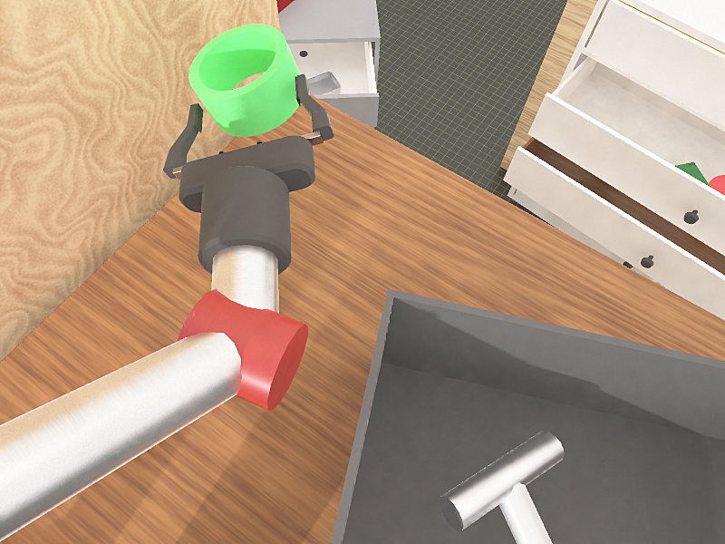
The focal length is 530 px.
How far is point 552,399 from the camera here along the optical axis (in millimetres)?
537

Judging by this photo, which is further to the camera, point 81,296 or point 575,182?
point 575,182

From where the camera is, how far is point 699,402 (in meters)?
0.456

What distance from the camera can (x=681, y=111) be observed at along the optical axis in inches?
51.73

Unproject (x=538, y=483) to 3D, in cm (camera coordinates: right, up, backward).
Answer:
(16.8, -20.2, -50.6)

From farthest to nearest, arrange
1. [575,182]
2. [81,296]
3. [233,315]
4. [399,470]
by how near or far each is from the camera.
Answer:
[575,182] → [81,296] → [399,470] → [233,315]

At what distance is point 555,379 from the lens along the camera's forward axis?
0.485 metres

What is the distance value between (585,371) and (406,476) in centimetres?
19.3

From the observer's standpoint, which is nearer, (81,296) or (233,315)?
(233,315)

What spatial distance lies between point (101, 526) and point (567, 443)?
1.467ft

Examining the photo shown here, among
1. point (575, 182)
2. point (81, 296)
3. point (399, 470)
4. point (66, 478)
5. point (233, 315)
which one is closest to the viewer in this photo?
point (66, 478)

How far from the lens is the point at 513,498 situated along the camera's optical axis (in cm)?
40.2

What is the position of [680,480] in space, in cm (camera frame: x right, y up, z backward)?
(30.6, -20.1, -51.0)

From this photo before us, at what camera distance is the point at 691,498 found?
504 mm

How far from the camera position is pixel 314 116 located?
1.469 feet

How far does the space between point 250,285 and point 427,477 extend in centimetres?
27.2

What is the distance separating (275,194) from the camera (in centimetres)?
40.6

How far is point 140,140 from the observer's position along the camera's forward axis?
1.892 ft

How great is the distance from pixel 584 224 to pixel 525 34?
1.181 m

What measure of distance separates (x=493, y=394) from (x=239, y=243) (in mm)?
313

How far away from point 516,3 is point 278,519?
2324mm

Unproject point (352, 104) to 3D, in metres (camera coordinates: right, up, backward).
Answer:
(-0.024, 0.385, -1.219)
